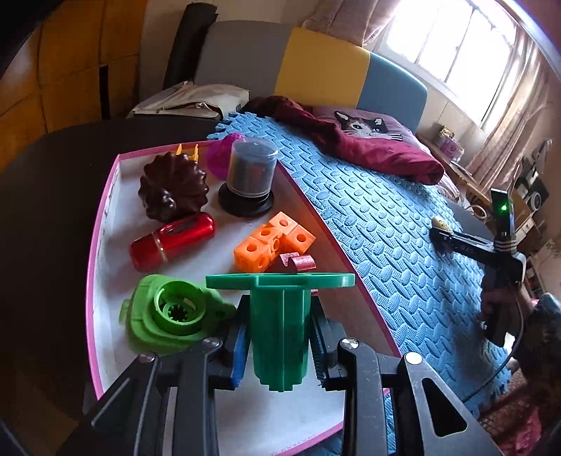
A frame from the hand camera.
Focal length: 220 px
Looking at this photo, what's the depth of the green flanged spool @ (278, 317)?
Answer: ~9.2 centimetres
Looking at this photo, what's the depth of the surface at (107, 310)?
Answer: ~11.6 centimetres
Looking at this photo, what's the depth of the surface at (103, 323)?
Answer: ~10.3 centimetres
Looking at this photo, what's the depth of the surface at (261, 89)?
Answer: ~75.7 centimetres
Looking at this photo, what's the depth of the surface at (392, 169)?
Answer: ~37.7 centimetres
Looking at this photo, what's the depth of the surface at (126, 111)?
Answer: ~83.2 centimetres
